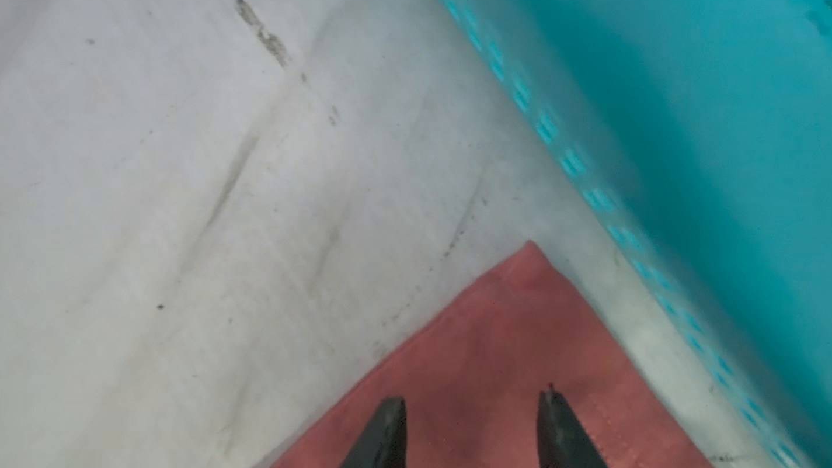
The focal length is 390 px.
From the jaws, how far left or right is the red cloth at 517,336?
Right 1.4 centimeters

How far is the red cloth at 517,336 in front of your fingers, counting only the gripper's forward direction?
Around 2.7 centimeters

